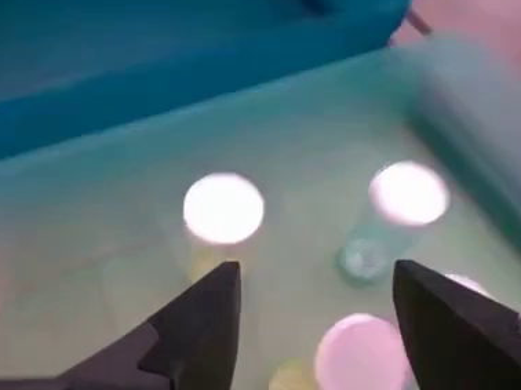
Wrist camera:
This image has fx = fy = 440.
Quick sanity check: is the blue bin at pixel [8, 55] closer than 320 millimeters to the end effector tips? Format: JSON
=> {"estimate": true}
